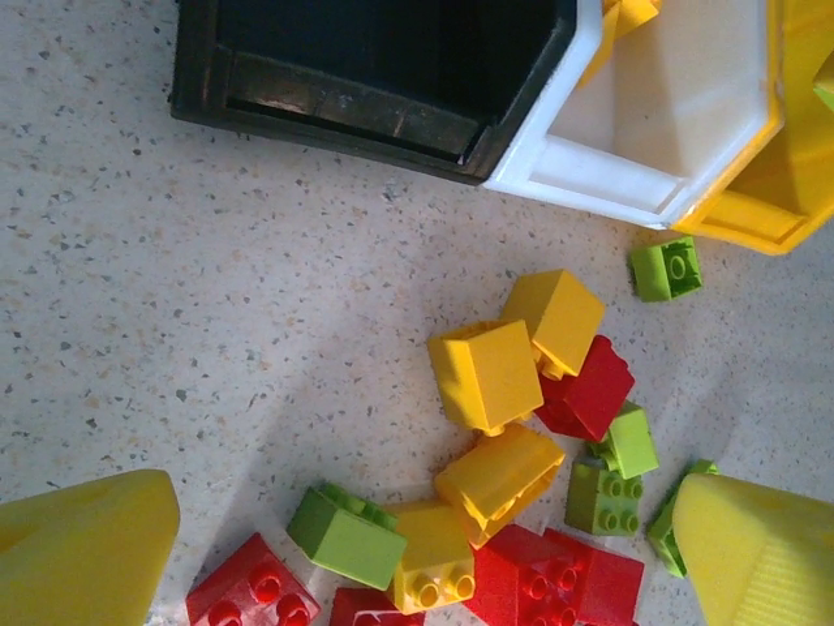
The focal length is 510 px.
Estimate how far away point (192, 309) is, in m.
0.181
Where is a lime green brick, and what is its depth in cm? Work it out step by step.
Position in the image: (627, 450)
Edges: (611, 468), (648, 427)
Apparent size = √((648 - 611)² + (468 - 427)²) = 55 px
Actual size ≈ 2.7 cm
Distance from the camera = focal length · actual size / apparent size = 510 · 2.7 / 55 = 25.0 cm
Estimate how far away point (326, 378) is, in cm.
20.4
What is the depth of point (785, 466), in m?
0.371
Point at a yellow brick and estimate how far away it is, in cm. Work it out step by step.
Position in the image: (482, 361)
Edges: (439, 391), (535, 365)
Apparent size = √((535 - 439)² + (391 - 365)²) = 99 px
Actual size ≈ 4.3 cm
Distance from the camera = focal length · actual size / apparent size = 510 · 4.3 / 99 = 22.2 cm
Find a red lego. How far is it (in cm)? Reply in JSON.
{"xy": [250, 592], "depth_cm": 16.7}
